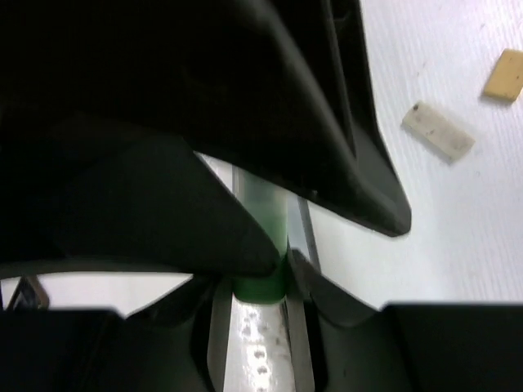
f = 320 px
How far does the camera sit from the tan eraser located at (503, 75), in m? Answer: Around 0.234 meters.
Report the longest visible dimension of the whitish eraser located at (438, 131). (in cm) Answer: Looks like 5.6 centimeters.
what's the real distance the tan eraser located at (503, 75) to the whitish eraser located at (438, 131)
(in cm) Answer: 5.6 centimeters
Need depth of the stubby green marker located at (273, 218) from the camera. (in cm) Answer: Somewhere near 13.4 centimeters.
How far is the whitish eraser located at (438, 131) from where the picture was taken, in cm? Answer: The camera is 25.4 centimeters from the whitish eraser located at (438, 131).
